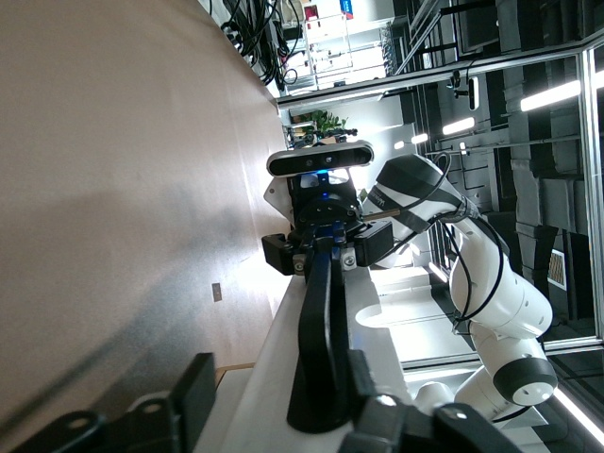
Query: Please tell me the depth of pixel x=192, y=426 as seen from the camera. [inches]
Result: ~5.0 inches
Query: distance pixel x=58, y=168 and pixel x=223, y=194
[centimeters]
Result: ~34.2 centimeters
